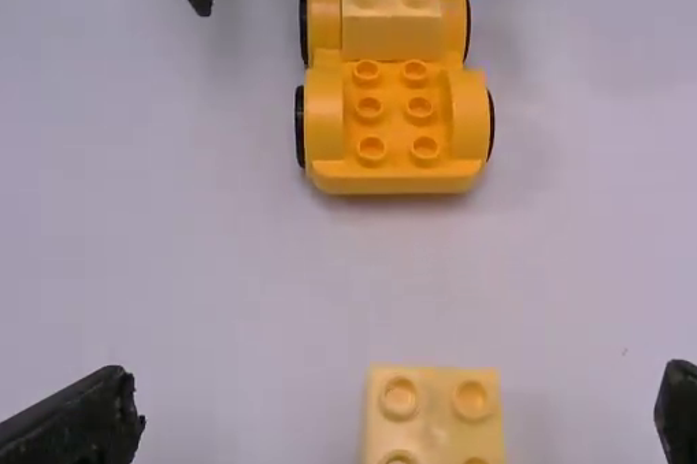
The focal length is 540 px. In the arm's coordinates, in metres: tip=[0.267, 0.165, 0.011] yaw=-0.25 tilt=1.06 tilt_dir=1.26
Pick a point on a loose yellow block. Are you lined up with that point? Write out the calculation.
Loose yellow block: pixel (433, 446)
Where the gripper would land if lowered straight down: (385, 429)
Error right in the image ≈ 0.011 m
Error up in the image ≈ -0.003 m
Image right, in the arm's axes = (cos(yaw), sin(yaw)) = (cos(-0.25), sin(-0.25)) = (0.969, -0.247)
Image up, in the arm's axes = (-sin(yaw), cos(yaw)) = (0.247, 0.969)
Move = error right · image right + error up · image up = 0.011 · (0.969, -0.247) + (-0.003) · (0.247, 0.969) = (0.010, -0.006) m
Goal = tip + move = (0.267, 0.165) + (0.010, -0.006) = (0.277, 0.159) m
Length of the move = √(0.010² + (-0.006)²) = 0.012 m
Lined up (within 0.02 m)? 0.012 < 0.02, so yes
